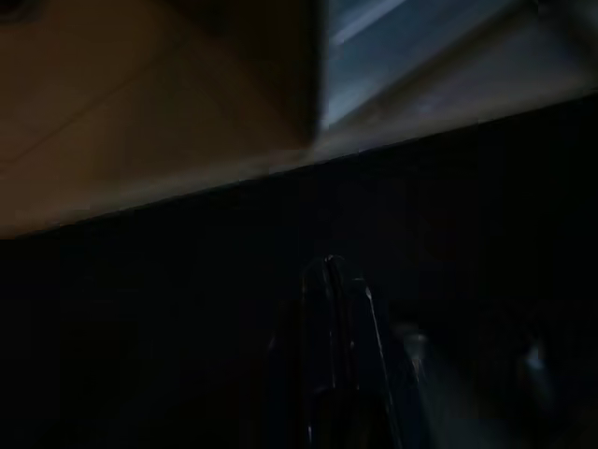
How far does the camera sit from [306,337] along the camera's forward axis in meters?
0.07

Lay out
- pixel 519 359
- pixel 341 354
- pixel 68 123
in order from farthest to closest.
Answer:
pixel 68 123 > pixel 519 359 > pixel 341 354

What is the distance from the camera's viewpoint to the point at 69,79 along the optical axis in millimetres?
758

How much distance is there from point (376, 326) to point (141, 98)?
0.80 m

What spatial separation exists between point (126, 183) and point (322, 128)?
1.373 ft

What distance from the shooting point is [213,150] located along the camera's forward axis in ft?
2.33

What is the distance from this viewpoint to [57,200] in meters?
0.73

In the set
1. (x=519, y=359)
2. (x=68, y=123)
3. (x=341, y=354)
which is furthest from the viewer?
(x=68, y=123)

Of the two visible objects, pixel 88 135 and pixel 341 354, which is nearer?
pixel 341 354

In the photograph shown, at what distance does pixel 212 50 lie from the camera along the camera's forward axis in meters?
0.74

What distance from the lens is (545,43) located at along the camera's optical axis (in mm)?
713

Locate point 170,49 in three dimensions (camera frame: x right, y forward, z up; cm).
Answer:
(-26.9, 74.5, 36.1)

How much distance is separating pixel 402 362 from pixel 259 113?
690 millimetres

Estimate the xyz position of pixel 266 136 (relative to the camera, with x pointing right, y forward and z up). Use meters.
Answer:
(-0.067, 0.698, 0.169)

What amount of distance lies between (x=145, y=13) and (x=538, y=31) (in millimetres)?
791

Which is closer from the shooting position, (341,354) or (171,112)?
(341,354)

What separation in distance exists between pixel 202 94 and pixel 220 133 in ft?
0.30

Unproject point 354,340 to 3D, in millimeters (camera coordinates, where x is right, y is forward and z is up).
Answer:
(10, 72, -22)

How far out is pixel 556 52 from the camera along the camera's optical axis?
712 millimetres

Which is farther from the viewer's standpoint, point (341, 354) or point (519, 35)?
point (519, 35)

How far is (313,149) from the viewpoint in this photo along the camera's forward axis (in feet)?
2.19

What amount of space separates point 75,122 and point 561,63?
97.7 centimetres

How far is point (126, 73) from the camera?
0.75 metres
